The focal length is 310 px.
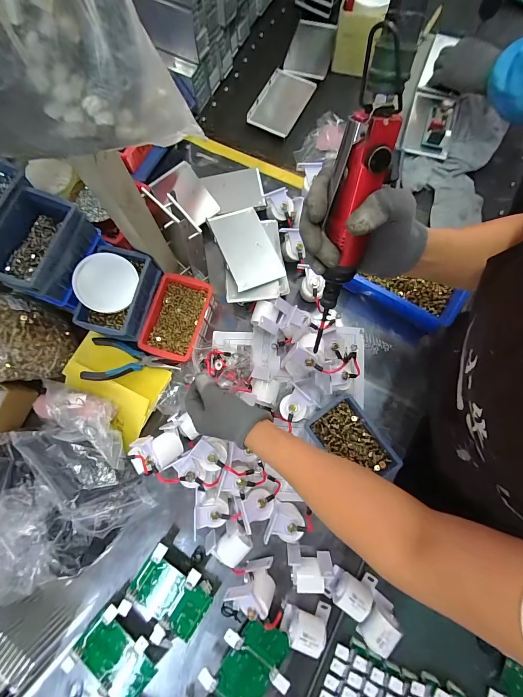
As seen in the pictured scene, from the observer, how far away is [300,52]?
0.74m

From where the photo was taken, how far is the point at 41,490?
19.53 inches

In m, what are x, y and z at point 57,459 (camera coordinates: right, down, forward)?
(-0.315, 0.172, 0.485)

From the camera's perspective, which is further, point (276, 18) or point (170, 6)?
point (276, 18)

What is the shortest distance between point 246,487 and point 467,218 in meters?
0.66

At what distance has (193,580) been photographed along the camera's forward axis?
49.1cm

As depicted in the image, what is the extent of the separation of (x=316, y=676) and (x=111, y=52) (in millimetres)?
757

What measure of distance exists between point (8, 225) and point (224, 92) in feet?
1.87

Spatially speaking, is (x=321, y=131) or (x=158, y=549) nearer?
(x=158, y=549)

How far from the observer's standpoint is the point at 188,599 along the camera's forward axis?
0.49m

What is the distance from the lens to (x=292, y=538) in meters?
0.48

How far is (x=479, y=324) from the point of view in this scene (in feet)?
0.99

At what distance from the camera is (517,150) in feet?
2.23

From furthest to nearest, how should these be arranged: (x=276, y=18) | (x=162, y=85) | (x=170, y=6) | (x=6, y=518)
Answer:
(x=276, y=18) > (x=170, y=6) > (x=6, y=518) > (x=162, y=85)

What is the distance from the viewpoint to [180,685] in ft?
1.62

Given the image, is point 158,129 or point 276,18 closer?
point 158,129

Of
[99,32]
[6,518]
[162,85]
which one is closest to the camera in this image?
[99,32]

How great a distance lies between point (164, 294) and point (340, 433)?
0.41 meters

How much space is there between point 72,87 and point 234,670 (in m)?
0.70

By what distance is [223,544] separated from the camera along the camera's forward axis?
19.64 inches

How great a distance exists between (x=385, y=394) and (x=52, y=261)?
0.58m

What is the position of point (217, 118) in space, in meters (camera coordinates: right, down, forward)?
(-0.101, -0.528, 0.720)

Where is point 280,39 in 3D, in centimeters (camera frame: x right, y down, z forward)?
(4.8, -78.8, 80.0)
